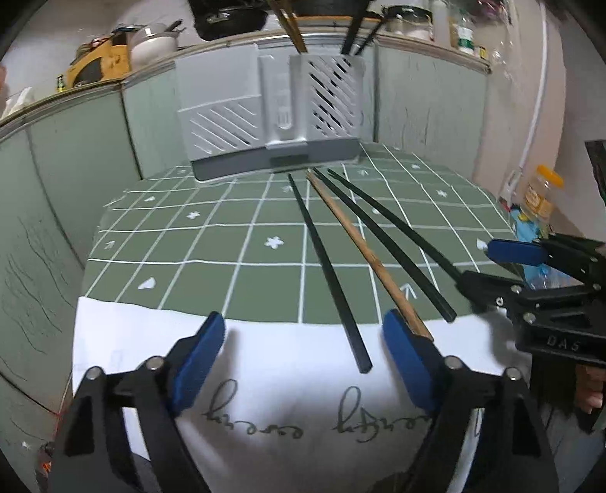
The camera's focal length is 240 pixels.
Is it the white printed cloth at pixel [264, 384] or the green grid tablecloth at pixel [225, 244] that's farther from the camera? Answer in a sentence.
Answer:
Between the green grid tablecloth at pixel [225, 244] and the white printed cloth at pixel [264, 384], the one that lies farther from the camera is the green grid tablecloth.
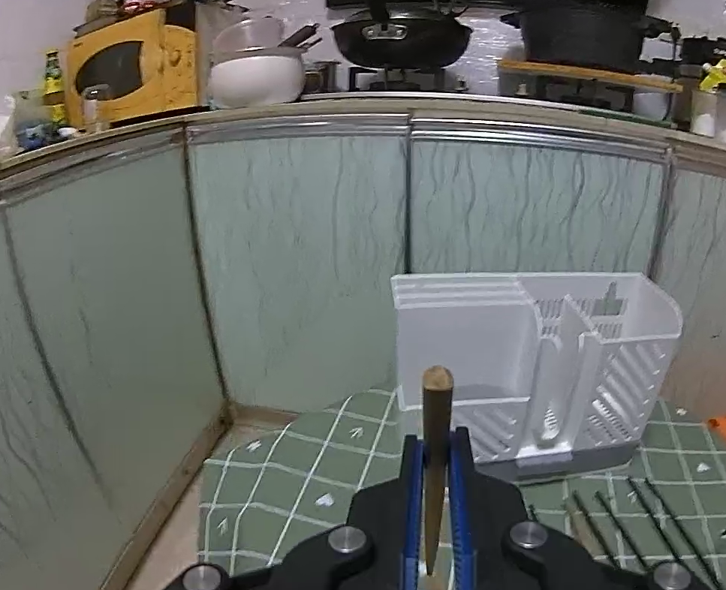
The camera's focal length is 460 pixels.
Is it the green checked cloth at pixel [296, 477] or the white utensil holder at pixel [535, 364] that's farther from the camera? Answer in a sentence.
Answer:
Between the white utensil holder at pixel [535, 364] and the green checked cloth at pixel [296, 477], the one that lies farther from the camera is the green checked cloth.
